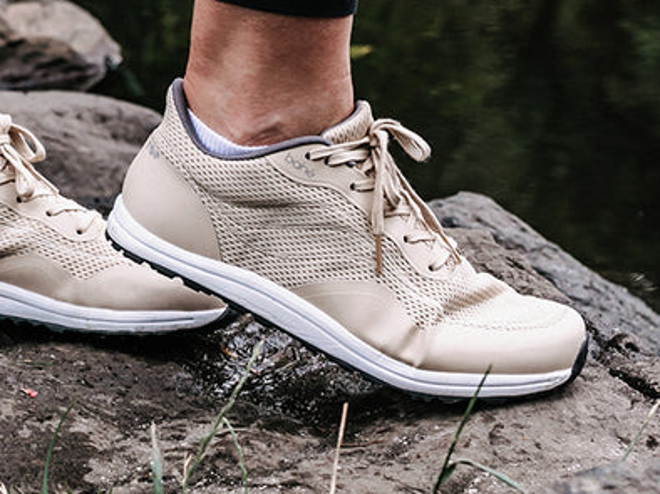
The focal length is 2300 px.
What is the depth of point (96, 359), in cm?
127.8
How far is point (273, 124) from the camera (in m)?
1.214
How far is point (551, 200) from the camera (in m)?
1.702
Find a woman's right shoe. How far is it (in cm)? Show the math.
Position in the image: (340, 258)
Edge pixels: (136, 158), (578, 369)
Apparent span = √((578 - 136)² + (369 - 158)²) = 490 px
True span ≈ 26.0 cm
Depth = focal length · true span / apparent span = 2300 · 26.0 / 490 = 122.0 cm
